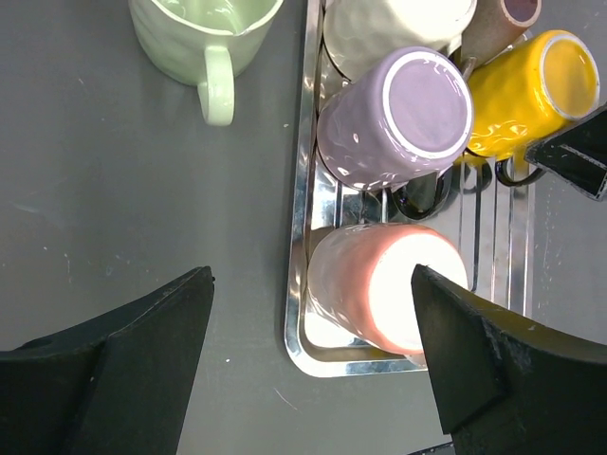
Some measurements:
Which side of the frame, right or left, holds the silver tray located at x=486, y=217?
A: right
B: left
A
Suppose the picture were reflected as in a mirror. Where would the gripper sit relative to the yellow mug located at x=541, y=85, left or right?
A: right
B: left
A
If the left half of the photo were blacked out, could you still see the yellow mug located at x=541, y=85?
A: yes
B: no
A
